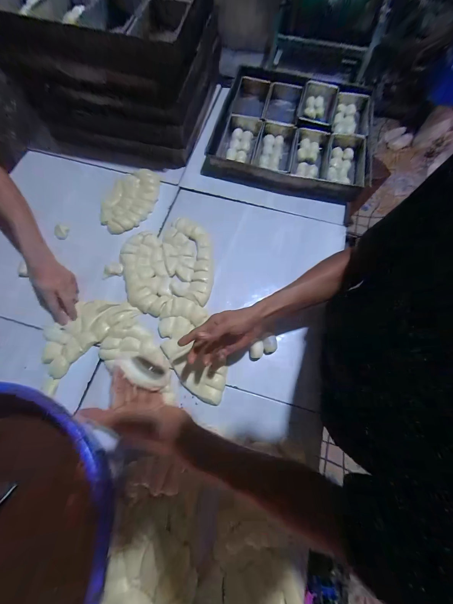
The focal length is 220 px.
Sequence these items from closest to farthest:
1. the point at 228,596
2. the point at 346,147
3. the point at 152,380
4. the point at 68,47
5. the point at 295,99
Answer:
the point at 152,380 → the point at 228,596 → the point at 68,47 → the point at 346,147 → the point at 295,99

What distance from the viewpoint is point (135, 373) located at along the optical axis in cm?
30.7

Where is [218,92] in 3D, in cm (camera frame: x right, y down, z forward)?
(-2.9, -73.8, 79.1)

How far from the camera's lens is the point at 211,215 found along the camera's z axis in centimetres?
62.2

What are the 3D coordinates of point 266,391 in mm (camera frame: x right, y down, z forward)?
(86, 196, 490)

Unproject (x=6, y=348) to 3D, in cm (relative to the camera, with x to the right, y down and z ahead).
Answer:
(-50.3, 10.5, 51.3)

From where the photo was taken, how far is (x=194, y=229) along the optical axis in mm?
601

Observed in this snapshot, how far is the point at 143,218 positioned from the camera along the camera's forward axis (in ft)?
2.058

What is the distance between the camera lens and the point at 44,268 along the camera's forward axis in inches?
19.25

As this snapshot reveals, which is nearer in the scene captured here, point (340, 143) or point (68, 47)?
point (68, 47)

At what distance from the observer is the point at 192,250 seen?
59.3 cm

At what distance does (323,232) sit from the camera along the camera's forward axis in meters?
0.648

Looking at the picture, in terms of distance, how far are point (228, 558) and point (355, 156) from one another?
103.5 centimetres

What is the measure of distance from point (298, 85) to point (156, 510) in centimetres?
125.4

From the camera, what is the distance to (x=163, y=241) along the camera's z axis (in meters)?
0.602

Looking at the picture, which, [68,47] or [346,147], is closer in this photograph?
[68,47]

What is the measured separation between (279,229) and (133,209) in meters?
0.415

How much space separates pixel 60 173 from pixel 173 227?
427 millimetres

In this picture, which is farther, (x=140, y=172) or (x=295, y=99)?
(x=295, y=99)

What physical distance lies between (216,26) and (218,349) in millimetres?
813

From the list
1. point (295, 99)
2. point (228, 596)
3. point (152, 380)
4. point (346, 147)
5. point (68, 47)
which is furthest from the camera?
point (295, 99)

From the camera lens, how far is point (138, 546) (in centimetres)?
39.3

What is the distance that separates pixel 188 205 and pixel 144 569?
2.511 feet
